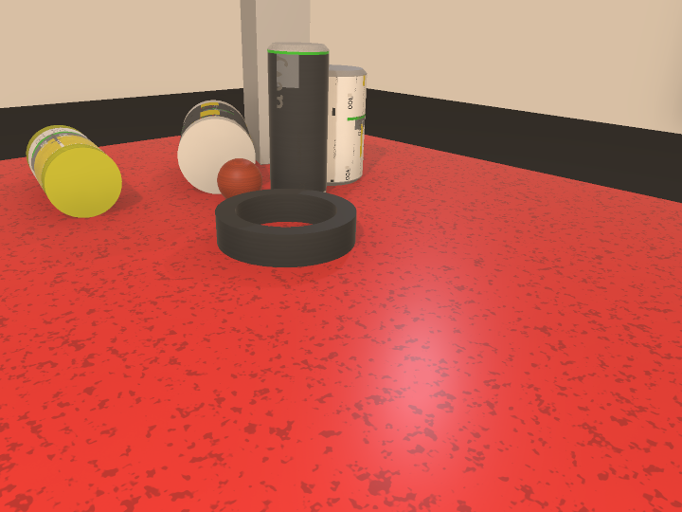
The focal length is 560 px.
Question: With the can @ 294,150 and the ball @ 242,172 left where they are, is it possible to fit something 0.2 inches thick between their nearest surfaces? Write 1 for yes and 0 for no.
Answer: 1

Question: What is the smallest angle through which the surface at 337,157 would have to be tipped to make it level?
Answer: ~90°

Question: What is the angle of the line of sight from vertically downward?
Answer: ~66°

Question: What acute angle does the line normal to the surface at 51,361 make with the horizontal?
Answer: ~90°

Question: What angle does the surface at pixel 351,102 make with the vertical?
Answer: ~0°

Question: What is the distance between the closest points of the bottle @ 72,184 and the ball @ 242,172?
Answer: ~3.1 inches

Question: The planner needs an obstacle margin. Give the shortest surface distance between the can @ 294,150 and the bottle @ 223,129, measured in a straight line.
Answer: ~0.5 inches

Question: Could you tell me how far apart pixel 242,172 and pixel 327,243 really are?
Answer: ~5.3 inches

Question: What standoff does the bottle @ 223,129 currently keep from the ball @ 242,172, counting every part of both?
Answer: ~0.3 inches

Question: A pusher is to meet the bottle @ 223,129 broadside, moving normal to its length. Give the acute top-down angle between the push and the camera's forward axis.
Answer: ~78°

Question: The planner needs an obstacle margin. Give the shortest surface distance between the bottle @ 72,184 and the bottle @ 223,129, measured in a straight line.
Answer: ~2.2 inches

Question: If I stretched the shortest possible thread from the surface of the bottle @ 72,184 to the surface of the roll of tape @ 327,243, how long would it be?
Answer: ~3.8 inches

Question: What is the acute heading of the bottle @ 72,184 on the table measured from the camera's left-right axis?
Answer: ~56°

